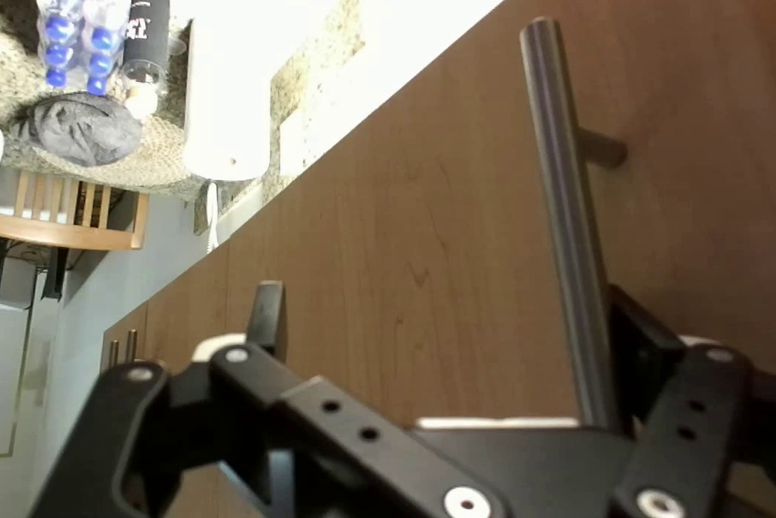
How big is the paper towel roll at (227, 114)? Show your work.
Physical size ≈ 29.5 cm
Edge pixels: (225, 179), (232, 21)
Size in the image = √((232 - 225)² + (179 - 21)²) = 158 px
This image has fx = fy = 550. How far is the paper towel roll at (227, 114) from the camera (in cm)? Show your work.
Distance = focal length · physical size / size in the image = 550 · 29.5 / 158 = 102.7 cm
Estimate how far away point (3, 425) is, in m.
3.651
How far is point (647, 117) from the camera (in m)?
0.189
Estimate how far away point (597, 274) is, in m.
0.137
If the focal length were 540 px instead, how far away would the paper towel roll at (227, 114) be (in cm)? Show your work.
Distance = focal length · physical size / size in the image = 540 · 29.5 / 158 = 100.8 cm
